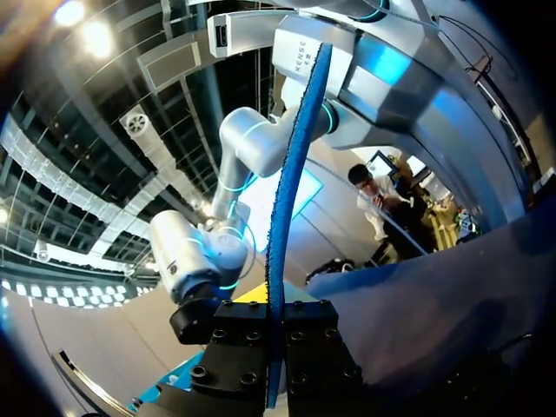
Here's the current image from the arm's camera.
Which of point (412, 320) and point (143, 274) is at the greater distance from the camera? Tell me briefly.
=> Probably point (143, 274).
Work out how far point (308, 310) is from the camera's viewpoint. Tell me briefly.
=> Somewhere near 77 millimeters.
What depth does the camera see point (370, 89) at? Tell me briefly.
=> Somewhere near 283 millimeters.
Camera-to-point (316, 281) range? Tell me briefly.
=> Maybe 879 millimeters.
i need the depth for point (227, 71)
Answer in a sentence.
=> That's 3639 millimeters.
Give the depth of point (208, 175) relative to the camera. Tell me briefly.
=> About 6089 millimeters.
